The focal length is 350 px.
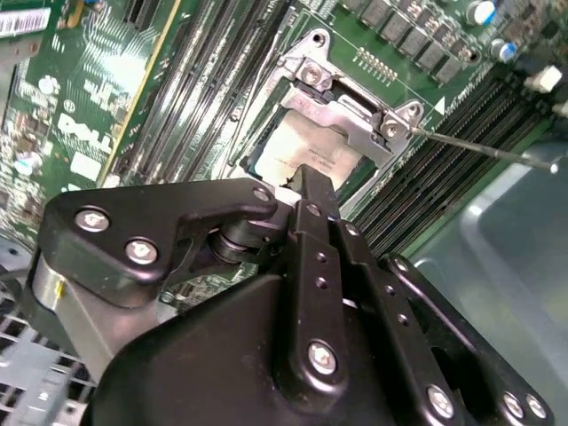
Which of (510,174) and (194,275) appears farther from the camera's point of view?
(510,174)

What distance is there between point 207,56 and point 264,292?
4.51 inches

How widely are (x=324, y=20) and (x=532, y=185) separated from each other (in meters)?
0.128

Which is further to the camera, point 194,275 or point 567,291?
point 567,291

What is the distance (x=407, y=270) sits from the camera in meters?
0.123

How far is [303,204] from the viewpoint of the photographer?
0.418ft

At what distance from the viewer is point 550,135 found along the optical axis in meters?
0.173

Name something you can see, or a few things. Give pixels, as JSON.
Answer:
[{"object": "thin wire lever", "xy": [479, 147]}]

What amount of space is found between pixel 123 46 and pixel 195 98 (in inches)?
1.45

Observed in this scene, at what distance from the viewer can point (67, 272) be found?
70 millimetres

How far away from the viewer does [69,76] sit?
6.27 inches

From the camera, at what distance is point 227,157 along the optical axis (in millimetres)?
179

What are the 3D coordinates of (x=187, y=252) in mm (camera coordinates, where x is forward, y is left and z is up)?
(102, 28, -12)

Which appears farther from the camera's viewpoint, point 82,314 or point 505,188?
point 505,188

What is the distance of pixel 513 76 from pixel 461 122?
2.9cm

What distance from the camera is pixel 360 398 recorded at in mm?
69

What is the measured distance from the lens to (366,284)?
9.8 cm

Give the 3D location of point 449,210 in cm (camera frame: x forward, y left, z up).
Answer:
(19.8, -9.4, 0.0)
